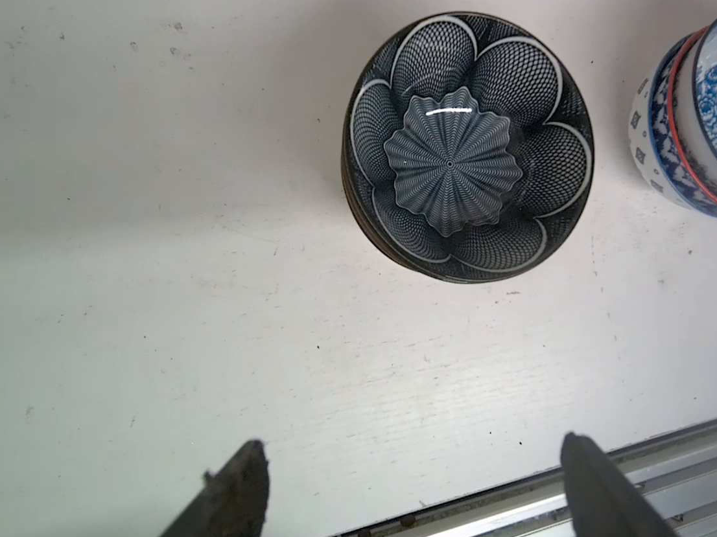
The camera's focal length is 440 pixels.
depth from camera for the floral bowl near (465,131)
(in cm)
23.7 cm
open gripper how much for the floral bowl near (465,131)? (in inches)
4.5 in
